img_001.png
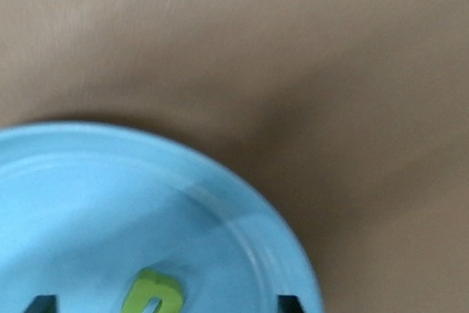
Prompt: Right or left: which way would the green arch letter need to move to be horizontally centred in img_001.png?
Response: right

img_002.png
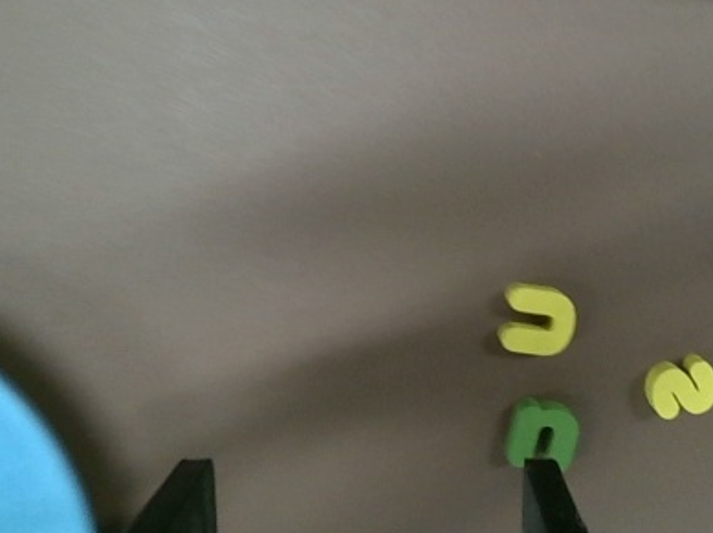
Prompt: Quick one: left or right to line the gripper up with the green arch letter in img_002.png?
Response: right

